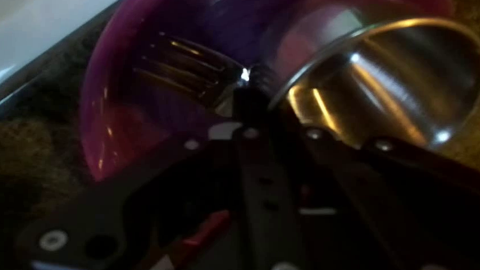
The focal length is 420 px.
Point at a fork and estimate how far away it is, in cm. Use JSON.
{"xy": [189, 68], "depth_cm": 19.3}
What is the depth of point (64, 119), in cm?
20.2
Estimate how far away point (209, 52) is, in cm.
19.2
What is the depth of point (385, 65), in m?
0.184
